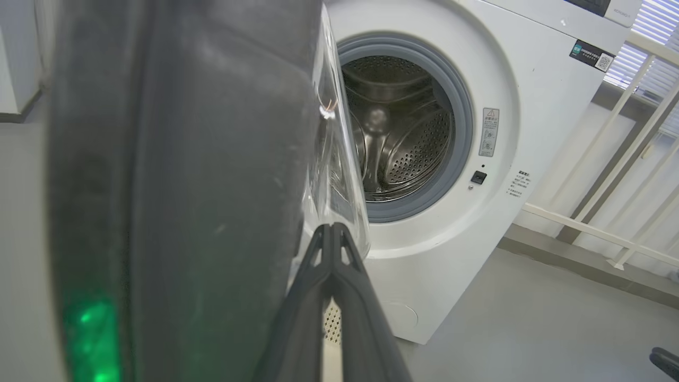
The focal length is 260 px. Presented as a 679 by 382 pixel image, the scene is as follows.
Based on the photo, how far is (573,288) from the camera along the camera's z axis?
3.630 feet

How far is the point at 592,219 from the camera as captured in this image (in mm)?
1247

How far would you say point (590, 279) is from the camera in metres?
1.217

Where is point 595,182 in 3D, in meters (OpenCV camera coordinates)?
(1.232, -0.014, 1.201)

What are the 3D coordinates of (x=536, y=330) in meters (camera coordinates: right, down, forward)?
(0.635, 0.468, 0.811)

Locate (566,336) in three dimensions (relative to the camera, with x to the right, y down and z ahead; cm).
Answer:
(75.3, 49.9, 82.3)

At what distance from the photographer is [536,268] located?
1.190 m

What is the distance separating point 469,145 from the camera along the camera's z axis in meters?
0.439

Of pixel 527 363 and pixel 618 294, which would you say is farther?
pixel 618 294

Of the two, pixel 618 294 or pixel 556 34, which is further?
pixel 618 294

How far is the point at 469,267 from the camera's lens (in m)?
0.515

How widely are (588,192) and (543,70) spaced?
126.5cm

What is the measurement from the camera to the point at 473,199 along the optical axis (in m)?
0.476

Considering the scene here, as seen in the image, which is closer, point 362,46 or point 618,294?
point 362,46

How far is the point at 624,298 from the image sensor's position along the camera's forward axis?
1.131m

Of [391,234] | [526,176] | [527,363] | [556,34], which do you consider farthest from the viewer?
[527,363]

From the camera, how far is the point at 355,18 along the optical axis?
361 millimetres

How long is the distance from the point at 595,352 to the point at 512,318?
290 millimetres

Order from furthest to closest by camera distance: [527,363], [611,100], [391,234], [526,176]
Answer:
1. [611,100]
2. [527,363]
3. [391,234]
4. [526,176]

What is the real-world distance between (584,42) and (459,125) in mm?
204

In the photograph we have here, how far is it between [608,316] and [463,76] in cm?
126.8

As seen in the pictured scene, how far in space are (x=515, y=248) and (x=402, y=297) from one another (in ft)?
3.353

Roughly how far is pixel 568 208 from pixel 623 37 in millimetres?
1234
